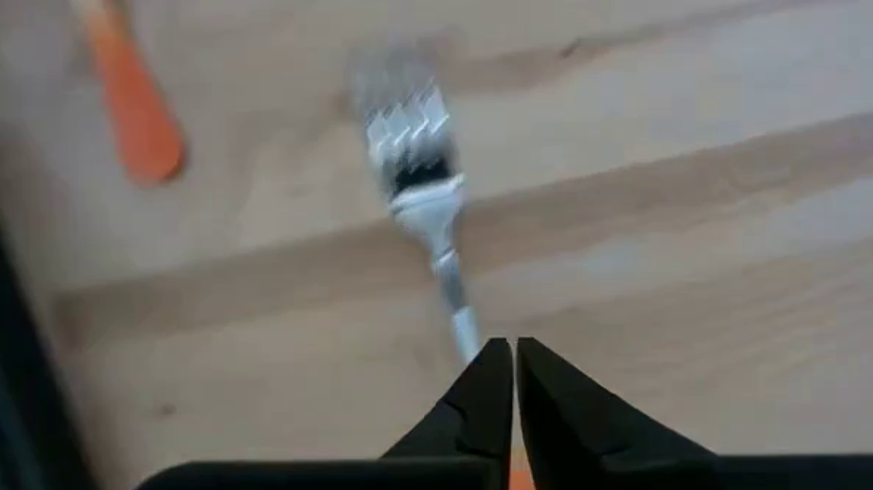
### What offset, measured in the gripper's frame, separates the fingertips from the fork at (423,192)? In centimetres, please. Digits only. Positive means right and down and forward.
-2.5, -2.3, 7.5

